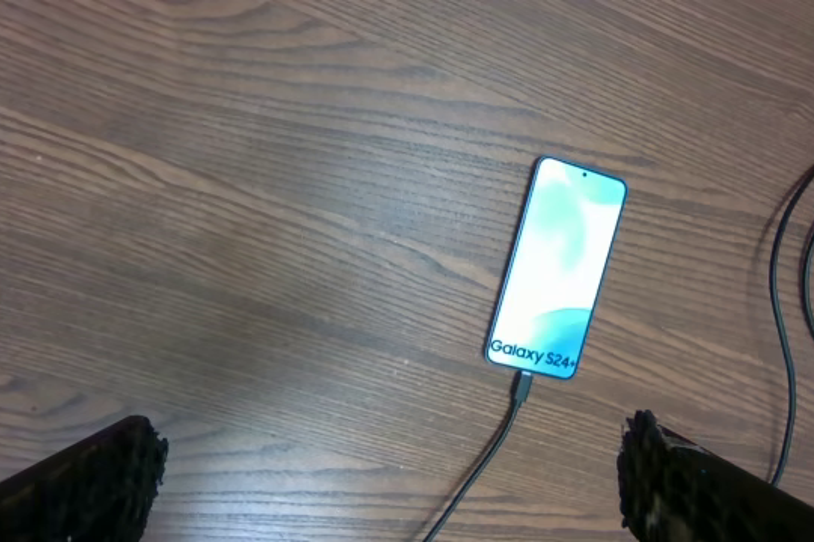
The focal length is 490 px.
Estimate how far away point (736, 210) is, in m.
0.397
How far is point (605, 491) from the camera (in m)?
0.398
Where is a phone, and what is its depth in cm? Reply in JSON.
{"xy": [575, 196], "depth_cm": 36.1}
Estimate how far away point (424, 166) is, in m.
0.347
